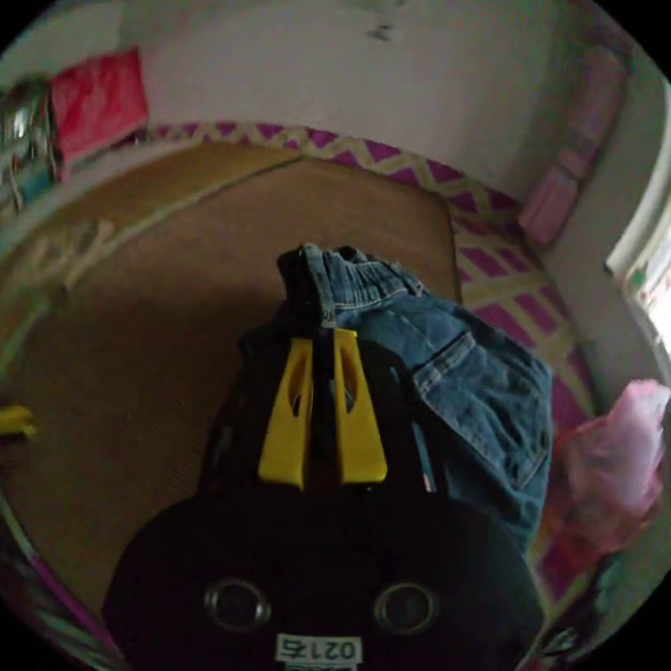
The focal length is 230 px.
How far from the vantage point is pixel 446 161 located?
1572 mm

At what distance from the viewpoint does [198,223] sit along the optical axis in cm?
71.5

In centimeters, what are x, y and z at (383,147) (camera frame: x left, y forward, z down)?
(-43.2, 165.9, -163.5)

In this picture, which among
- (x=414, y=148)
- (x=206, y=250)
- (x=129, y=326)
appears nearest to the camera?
(x=129, y=326)

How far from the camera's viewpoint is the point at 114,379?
339 mm

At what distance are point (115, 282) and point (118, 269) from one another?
6.2cm

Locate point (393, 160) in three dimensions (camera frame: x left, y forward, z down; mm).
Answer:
(-528, 1709, -1533)

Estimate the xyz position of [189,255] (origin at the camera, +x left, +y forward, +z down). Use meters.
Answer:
(0.435, 0.601, -0.240)

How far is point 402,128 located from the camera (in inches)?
58.98

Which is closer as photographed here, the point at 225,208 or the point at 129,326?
the point at 129,326

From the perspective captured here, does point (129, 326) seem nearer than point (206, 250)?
Yes

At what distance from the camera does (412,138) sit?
5.032ft

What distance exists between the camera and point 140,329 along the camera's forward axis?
0.424 m

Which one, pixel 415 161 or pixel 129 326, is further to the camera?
pixel 415 161

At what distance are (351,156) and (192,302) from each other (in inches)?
81.24

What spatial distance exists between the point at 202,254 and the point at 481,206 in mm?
2229

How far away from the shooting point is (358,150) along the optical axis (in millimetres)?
1734

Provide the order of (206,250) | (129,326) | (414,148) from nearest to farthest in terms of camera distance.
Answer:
(129,326) < (206,250) < (414,148)

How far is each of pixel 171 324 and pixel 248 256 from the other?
12.04 inches

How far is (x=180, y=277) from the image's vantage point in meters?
0.541

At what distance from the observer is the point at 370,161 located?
1.769 meters

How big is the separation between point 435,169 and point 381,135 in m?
0.550

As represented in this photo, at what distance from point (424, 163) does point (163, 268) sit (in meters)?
2.118
